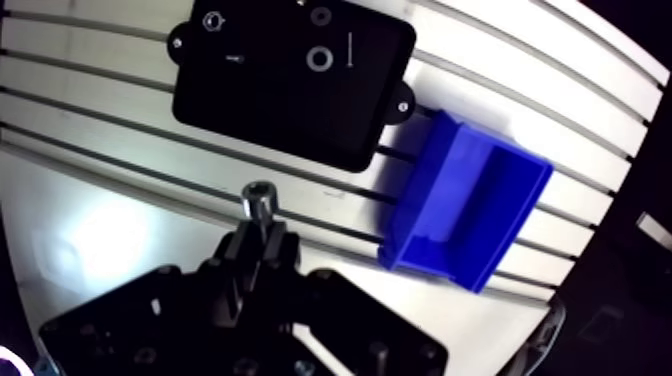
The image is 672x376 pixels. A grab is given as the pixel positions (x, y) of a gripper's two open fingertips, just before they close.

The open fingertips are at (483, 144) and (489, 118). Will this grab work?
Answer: Yes

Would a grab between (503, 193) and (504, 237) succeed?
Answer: No

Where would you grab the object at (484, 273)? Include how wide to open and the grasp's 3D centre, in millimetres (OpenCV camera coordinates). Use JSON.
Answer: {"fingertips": [[499, 151], [521, 131]], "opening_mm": 28, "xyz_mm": [162, -52, 320]}

